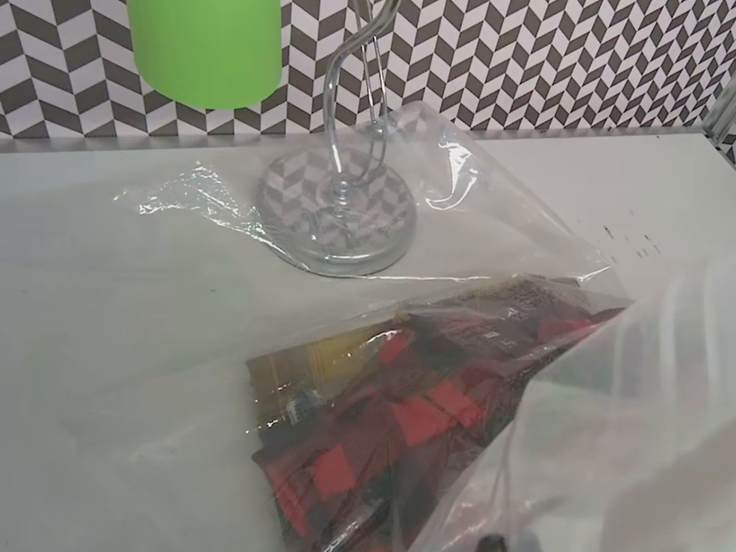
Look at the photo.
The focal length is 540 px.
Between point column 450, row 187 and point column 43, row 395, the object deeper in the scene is point column 450, row 187.
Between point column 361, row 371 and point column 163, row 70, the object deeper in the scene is point column 361, row 371.
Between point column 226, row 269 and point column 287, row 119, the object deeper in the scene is point column 287, row 119.
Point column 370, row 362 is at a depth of 438 mm.
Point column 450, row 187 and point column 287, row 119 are 186 mm apart.
